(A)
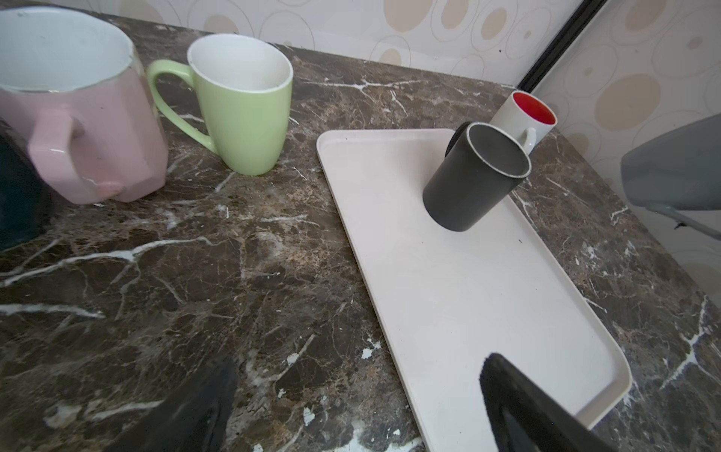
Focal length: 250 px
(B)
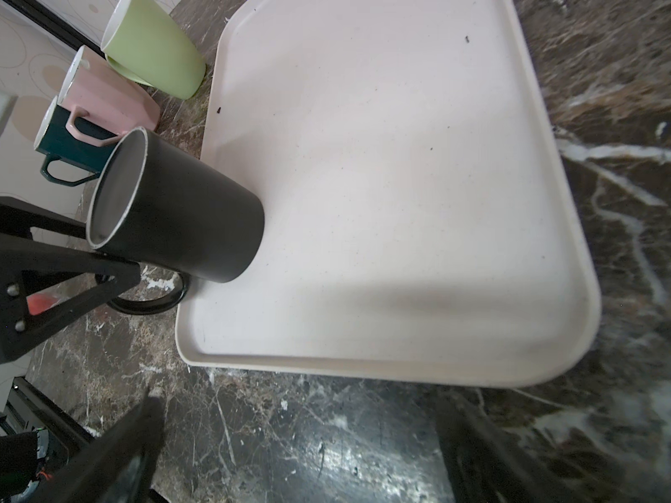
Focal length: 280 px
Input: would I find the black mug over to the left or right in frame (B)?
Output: Left
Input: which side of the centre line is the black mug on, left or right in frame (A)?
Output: Right
